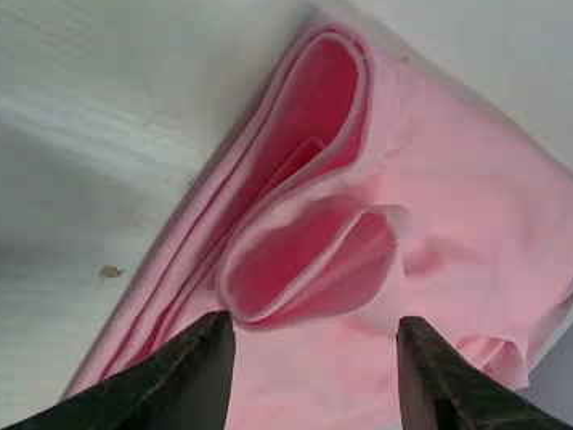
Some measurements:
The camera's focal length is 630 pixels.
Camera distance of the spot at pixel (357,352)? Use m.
0.288 metres.
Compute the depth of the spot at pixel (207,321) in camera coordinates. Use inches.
5.5 inches.
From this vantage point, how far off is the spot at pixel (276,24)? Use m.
0.146 metres.
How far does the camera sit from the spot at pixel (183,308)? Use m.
0.179 metres.
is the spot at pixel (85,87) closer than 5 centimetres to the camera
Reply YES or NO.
NO.
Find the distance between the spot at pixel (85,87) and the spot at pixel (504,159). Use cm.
17.9 centimetres.
